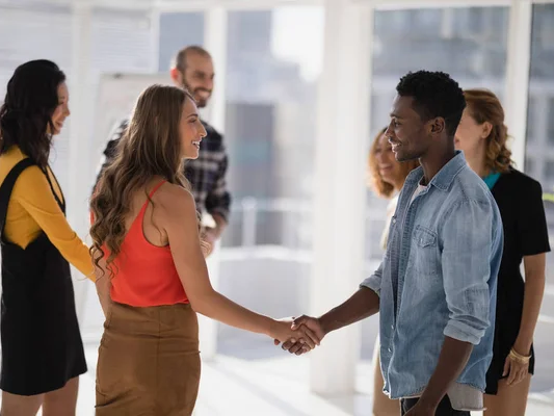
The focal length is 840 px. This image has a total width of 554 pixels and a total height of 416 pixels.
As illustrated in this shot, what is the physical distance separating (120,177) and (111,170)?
63 mm

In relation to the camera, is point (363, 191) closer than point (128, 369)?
No

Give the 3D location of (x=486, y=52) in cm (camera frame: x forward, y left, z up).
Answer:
(491, -123, 91)

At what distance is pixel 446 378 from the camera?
1957mm

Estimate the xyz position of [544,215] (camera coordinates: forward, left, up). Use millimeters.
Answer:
(2710, -865, -25)

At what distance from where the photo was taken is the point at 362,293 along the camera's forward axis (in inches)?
100

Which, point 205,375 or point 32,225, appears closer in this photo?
point 32,225

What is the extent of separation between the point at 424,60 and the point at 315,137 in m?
0.84

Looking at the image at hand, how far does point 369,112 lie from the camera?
521 cm

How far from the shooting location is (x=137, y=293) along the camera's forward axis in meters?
2.29

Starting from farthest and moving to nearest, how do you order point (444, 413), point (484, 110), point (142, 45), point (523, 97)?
point (142, 45), point (523, 97), point (484, 110), point (444, 413)

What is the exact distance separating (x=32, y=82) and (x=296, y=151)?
7.67 metres

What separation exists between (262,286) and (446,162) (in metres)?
6.20

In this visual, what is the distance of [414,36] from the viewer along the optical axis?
5.19 meters

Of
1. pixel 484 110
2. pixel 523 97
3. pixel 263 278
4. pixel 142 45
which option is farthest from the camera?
pixel 263 278

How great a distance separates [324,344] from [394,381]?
3.01 m

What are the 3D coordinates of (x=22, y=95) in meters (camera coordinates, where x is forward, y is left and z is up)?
(3.03, 0.92, 0.41)

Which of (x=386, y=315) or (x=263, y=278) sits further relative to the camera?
(x=263, y=278)

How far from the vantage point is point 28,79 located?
3.05 meters

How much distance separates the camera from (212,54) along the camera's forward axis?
582cm

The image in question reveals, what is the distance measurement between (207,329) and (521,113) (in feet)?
8.55

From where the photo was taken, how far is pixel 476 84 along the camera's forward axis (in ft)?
16.4

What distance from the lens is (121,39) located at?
227 inches
